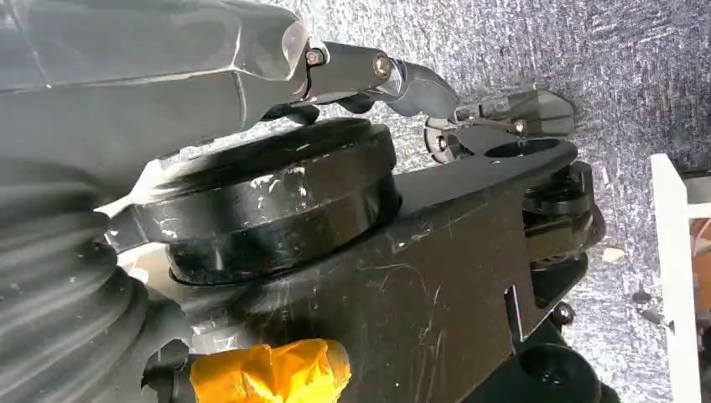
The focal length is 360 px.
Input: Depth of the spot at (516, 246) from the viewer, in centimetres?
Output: 15.3 cm.
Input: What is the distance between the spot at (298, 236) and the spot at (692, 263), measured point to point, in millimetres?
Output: 390 mm.
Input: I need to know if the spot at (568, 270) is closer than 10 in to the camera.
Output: Yes.
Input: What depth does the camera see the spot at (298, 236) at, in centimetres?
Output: 11.2 cm.
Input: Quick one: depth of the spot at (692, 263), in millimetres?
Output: 329 mm.
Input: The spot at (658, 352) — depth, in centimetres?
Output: 38.0 cm.
